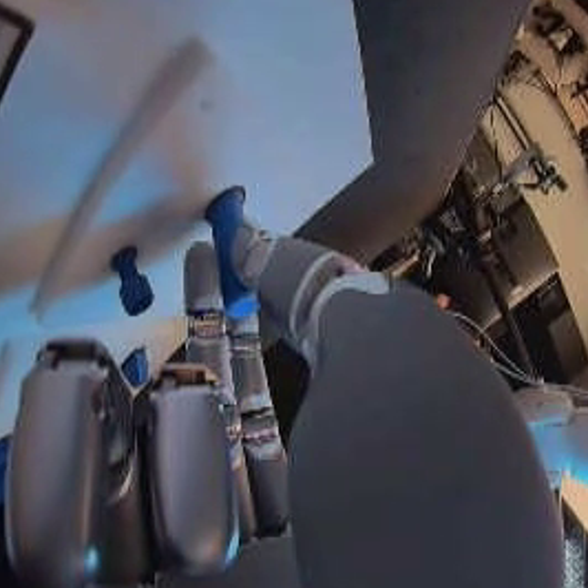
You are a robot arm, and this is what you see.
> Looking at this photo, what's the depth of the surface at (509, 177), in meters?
Approximately 1.106m.
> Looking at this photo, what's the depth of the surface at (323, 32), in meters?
Approximately 0.101m.
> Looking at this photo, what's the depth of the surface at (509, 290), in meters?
Approximately 1.165m.
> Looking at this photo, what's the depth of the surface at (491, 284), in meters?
Approximately 0.569m.
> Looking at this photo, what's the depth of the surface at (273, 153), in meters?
Approximately 0.143m.
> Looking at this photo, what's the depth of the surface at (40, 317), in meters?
Approximately 0.107m.
